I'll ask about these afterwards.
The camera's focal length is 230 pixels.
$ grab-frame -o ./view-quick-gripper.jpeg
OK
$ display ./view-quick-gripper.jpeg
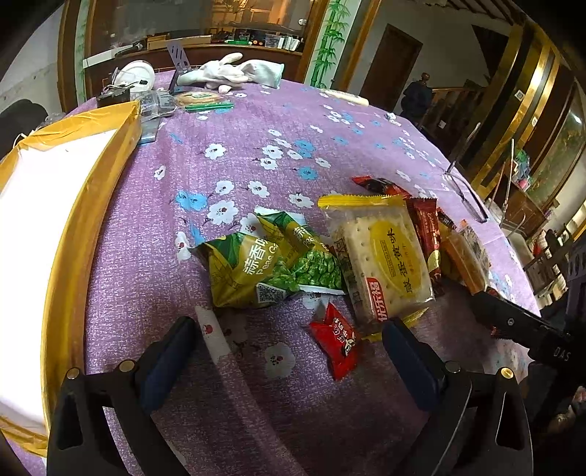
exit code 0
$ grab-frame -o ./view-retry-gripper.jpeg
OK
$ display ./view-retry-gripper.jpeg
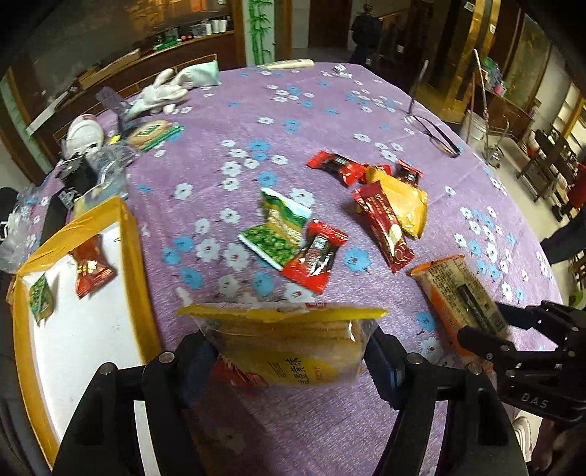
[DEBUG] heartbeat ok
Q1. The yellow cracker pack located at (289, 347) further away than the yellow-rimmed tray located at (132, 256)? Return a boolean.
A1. false

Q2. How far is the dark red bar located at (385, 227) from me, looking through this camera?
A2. 0.191 metres

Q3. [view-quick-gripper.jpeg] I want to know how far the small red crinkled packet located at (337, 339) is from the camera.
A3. 0.108 metres

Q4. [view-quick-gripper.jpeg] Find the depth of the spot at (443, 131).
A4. 2.312 metres

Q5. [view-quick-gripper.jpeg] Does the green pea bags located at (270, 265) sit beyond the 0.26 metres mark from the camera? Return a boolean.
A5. false

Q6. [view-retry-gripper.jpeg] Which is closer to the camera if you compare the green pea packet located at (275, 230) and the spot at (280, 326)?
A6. the spot at (280, 326)

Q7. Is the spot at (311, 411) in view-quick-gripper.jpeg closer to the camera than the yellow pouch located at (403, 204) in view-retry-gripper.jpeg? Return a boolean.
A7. true

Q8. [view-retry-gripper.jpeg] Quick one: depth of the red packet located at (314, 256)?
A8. 0.187 metres

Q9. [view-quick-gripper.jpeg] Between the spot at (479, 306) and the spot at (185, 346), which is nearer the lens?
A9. the spot at (185, 346)

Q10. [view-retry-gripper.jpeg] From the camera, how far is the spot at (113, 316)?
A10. 0.163 metres

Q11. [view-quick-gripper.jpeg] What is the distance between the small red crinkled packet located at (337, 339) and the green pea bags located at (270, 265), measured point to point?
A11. 0.051 metres

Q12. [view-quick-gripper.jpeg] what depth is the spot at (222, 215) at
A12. 0.158 metres

